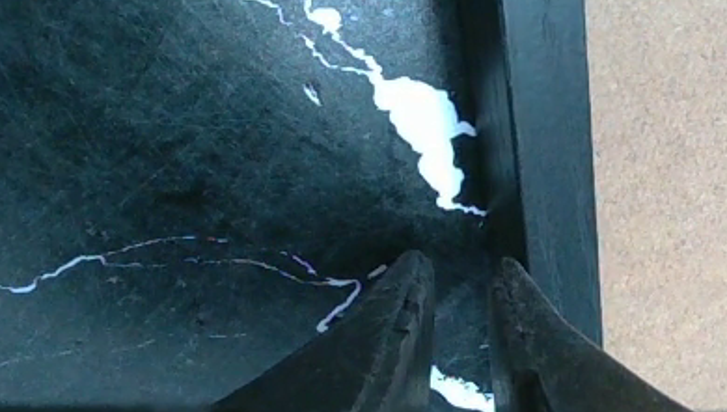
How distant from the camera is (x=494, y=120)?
137 millimetres

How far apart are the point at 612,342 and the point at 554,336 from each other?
0.086m

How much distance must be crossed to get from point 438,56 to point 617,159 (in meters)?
0.044

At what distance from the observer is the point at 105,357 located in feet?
0.448

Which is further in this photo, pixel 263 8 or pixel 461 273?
pixel 461 273

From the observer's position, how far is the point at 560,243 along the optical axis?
0.149 m

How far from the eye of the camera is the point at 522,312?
10.9cm

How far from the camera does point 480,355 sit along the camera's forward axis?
0.167m

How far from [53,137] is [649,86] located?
10.2 centimetres

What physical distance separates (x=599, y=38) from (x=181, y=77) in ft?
0.231

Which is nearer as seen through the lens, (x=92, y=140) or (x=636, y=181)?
(x=92, y=140)

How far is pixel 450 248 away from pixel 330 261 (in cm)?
2.3

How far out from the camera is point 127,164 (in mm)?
124

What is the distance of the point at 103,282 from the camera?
131mm

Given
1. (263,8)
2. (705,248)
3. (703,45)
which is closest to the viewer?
(263,8)

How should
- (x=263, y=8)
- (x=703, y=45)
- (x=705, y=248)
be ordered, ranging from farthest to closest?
1. (x=705, y=248)
2. (x=703, y=45)
3. (x=263, y=8)

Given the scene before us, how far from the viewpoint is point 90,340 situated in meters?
0.134

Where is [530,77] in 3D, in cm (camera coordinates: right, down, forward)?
(2.8, -2.1, 13.1)

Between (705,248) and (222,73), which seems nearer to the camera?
(222,73)

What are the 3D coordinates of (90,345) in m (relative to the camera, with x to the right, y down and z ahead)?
(-0.042, 0.022, 0.135)

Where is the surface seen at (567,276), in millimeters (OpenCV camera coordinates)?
(40, 14, 153)

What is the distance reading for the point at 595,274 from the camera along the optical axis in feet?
0.513

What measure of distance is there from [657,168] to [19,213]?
4.47 inches
